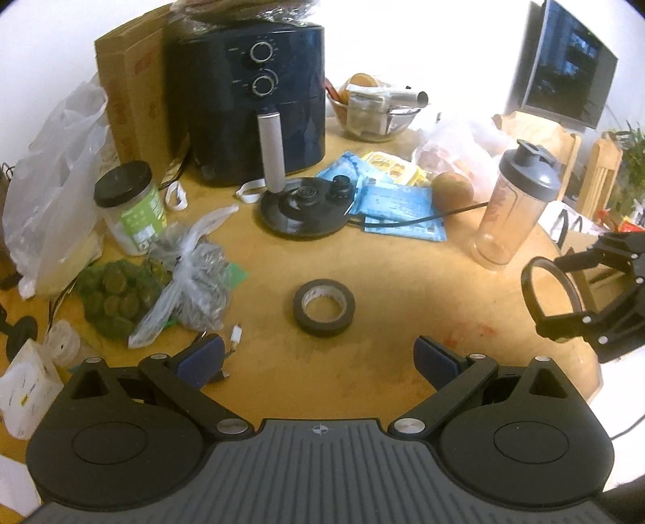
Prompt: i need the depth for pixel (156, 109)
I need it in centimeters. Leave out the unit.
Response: 37

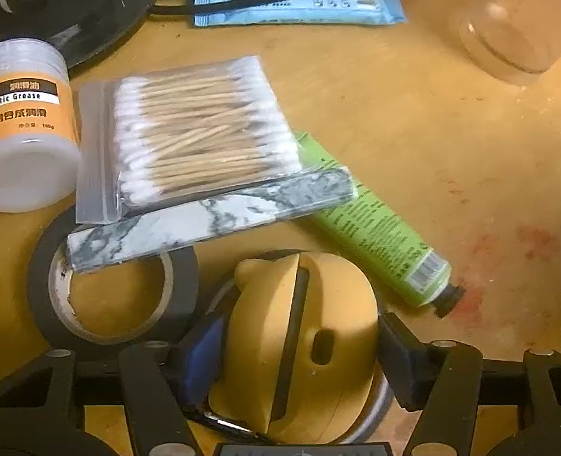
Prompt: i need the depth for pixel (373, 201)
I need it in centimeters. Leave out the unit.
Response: 17

